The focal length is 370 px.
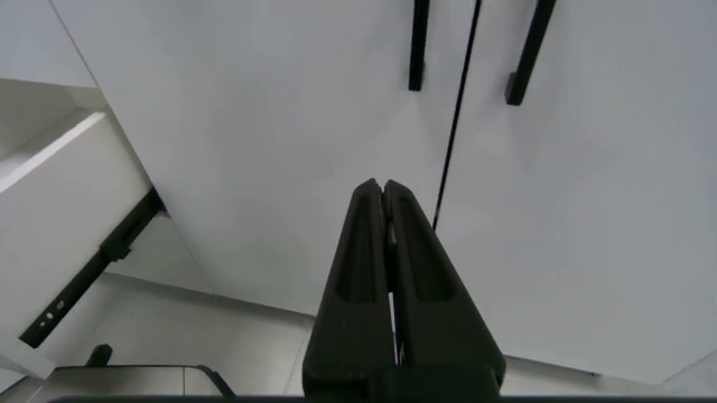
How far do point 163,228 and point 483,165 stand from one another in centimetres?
49.9

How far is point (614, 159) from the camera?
12.50 inches

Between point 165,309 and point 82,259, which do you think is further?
point 165,309

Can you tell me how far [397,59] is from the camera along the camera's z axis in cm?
30.1

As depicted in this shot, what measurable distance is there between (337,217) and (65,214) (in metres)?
0.311

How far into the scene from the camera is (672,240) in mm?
366

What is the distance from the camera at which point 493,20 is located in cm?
26.4

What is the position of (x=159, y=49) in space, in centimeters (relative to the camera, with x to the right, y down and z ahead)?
(-19.0, -14.8, 34.9)

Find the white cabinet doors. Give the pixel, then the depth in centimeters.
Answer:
(336,146), 38.0 centimeters

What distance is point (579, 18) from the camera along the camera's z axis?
0.820 feet

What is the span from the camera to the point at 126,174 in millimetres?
487

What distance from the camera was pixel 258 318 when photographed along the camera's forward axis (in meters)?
0.771

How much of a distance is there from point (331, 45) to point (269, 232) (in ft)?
0.956

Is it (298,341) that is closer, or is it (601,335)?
(601,335)

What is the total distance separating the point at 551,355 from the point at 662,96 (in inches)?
18.00

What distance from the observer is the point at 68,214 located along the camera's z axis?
0.415 meters

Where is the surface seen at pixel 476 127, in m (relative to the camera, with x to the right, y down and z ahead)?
(0.108, -0.068, 0.326)

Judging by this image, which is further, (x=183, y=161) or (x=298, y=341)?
(x=298, y=341)
